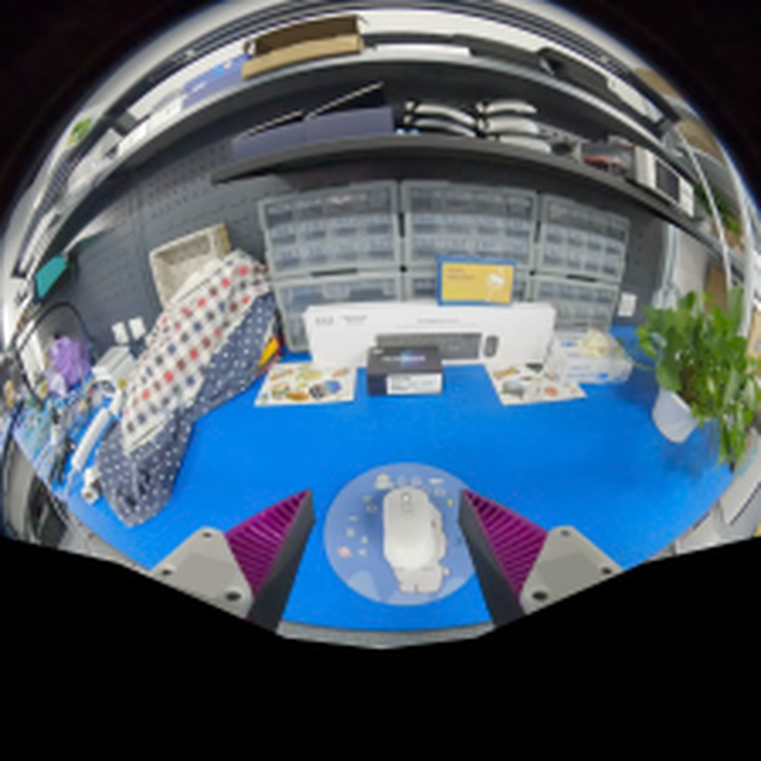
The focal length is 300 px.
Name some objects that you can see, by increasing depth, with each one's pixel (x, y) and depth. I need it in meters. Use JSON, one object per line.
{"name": "white computer mouse", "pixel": [409, 514], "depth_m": 0.335}
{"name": "round mouse pad", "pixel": [351, 535], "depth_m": 0.350}
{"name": "polka dot cloth", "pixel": [171, 372], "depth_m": 0.475}
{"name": "clear plastic drawer cabinet", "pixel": [575, 239], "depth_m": 0.494}
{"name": "clear plastic drawer cabinet", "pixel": [439, 219], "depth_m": 0.509}
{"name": "yellow box", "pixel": [460, 280], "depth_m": 0.522}
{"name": "cardboard box", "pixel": [565, 361], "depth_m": 0.533}
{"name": "clear plastic drawer cabinet", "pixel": [327, 229], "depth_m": 0.536}
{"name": "small black box", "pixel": [388, 368], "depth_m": 0.559}
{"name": "polka dot cloth", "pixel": [219, 399], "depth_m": 0.570}
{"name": "printed paper card", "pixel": [514, 382], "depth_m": 0.578}
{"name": "white keyboard box", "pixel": [521, 331], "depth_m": 0.580}
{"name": "clear plastic drawer cabinet", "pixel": [579, 304], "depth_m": 0.589}
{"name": "clear plastic drawer cabinet", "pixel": [297, 297], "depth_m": 0.623}
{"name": "printed paper card", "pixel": [287, 382], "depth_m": 0.629}
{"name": "woven storage basket", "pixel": [174, 263], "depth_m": 0.697}

